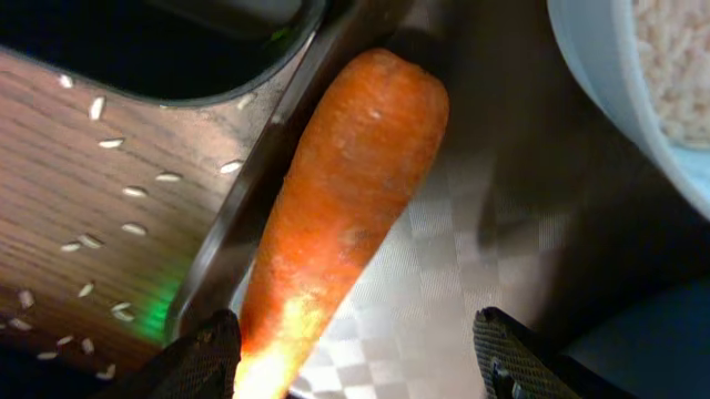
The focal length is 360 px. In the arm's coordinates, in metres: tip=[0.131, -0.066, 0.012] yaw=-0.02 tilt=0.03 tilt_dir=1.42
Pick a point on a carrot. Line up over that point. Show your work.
Carrot: pixel (355, 200)
Where the gripper would land: (354, 273)
Gap right in the picture ≈ 0.000 m
Gap up in the picture ≈ 0.038 m
Picture right, in the arm's axes = (cos(yaw), sin(yaw)) = (cos(-0.02), sin(-0.02)) = (1.000, -0.020)
Picture up, in the arm's axes = (-sin(yaw), cos(yaw)) = (0.020, 1.000)
Move = gap right × picture right + gap up × picture up = 0.000 × (1.000, -0.020) + 0.038 × (0.020, 1.000) = (0.001, 0.038) m
Goal = tip + move = (0.131, -0.066) + (0.001, 0.038) = (0.132, -0.028) m
Distance to move = √(0.001² + 0.038²) = 0.038 m
Lined up already (within 0.02 m)? 0.038 ≥ 0.02, so no
